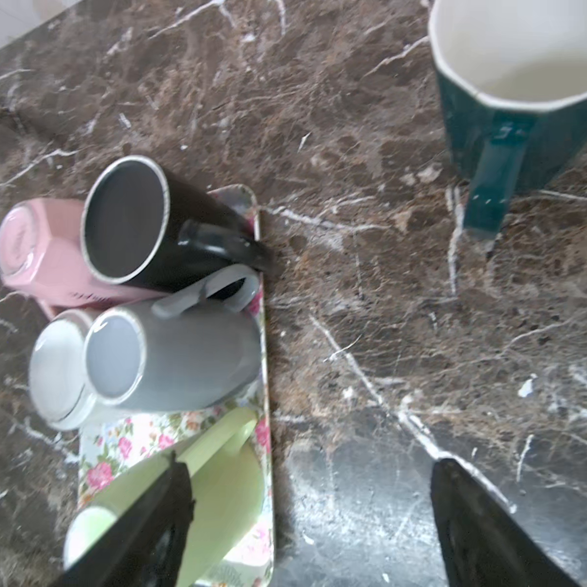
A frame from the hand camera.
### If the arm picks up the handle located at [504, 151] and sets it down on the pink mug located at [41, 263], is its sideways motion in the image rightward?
no

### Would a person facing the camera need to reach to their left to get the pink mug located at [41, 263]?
no

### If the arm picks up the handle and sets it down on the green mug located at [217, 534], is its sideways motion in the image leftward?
yes

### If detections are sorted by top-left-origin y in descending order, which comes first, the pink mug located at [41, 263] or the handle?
the pink mug

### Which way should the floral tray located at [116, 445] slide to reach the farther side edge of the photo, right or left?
right

